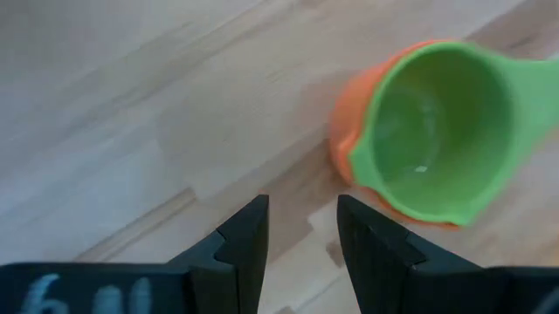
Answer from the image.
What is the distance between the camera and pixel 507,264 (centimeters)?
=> Approx. 22.2 cm
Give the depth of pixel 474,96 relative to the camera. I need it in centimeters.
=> Approx. 13.8 cm
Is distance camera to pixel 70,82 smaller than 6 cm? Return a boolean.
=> False
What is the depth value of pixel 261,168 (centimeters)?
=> Approx. 17.0 cm
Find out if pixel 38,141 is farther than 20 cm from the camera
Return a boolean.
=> False
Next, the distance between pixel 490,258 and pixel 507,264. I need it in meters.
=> Approx. 0.019 m
